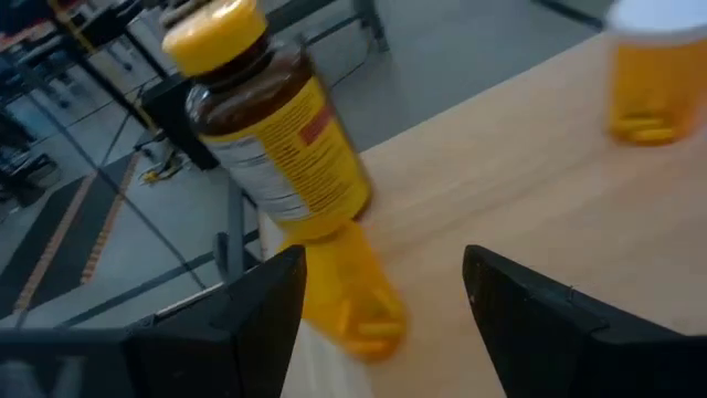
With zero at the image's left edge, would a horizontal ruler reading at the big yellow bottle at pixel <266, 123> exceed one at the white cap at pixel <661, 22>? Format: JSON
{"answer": "no"}
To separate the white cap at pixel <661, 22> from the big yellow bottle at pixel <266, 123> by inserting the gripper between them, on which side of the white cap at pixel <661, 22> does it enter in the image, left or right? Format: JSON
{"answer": "left"}
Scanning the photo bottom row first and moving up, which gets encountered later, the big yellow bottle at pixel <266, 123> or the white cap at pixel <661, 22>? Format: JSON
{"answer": "the white cap"}
